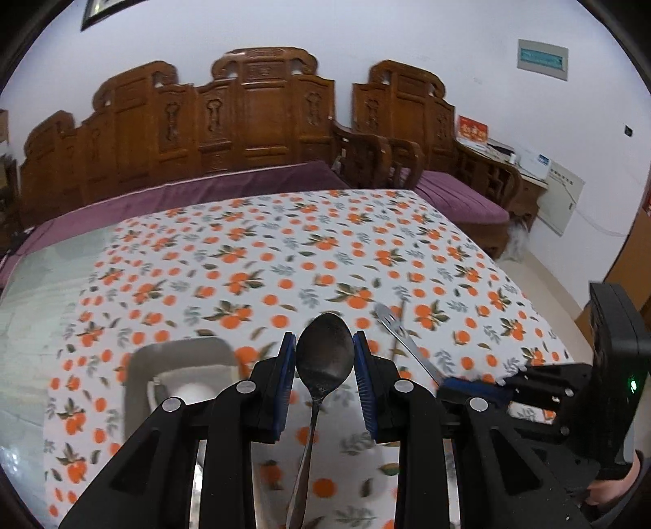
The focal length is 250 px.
Estimate the distance that separates point (323, 417) and the desk at (265, 265). Report lengths in mm. Digits only.
=> 254
Estimate the distance that separates the dark spoon at (324, 354) and point (385, 424). Report lengths in mm. Digits only.
=> 55
Estimate the distance that separates point (376, 471) and point (528, 316). Report lengths in mm. Digits only.
=> 383
Estimate the distance that separates point (218, 306) and point (421, 369). Report lengths in mm. Digits only.
=> 280
Let me know the depth of the dark spoon at (324, 354). Report lengths in mm. Digits only.
=> 118
Range to the desk at (265, 265) (mm)? Digits only.
=> 398
Which is the more faraway one, point (323, 417) or point (385, 424)?
=> point (323, 417)
